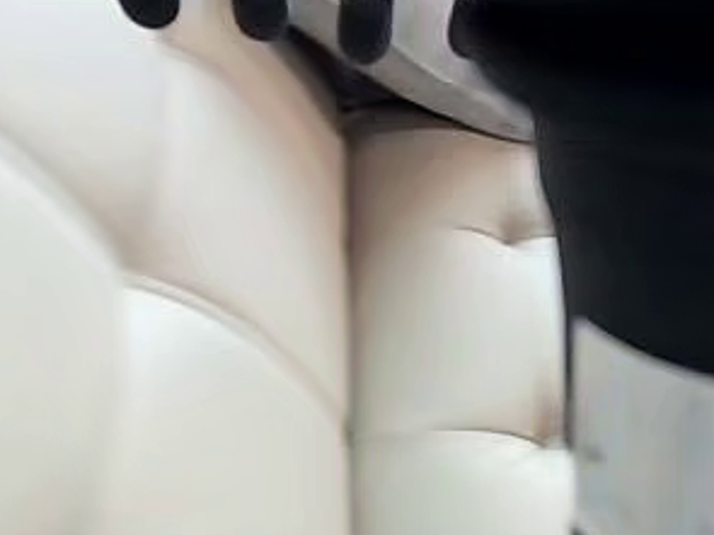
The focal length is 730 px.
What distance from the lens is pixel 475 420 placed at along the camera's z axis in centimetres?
60.7

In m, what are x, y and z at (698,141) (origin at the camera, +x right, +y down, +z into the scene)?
(0.024, -0.009, 0.051)

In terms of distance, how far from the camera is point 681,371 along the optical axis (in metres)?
0.065

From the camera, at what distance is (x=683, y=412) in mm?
68

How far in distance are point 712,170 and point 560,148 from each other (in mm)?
12

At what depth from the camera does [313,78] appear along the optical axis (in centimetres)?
70.0

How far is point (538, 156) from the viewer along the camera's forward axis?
0.065m

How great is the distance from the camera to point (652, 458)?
0.075 meters

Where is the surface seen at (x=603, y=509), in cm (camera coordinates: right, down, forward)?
(2.7, 2.7, 8.5)

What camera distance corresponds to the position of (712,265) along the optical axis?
5.6cm

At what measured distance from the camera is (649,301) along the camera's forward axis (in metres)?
0.062

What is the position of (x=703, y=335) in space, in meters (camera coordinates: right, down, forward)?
(0.028, 0.005, 0.061)

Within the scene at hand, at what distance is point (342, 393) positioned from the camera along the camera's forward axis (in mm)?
575
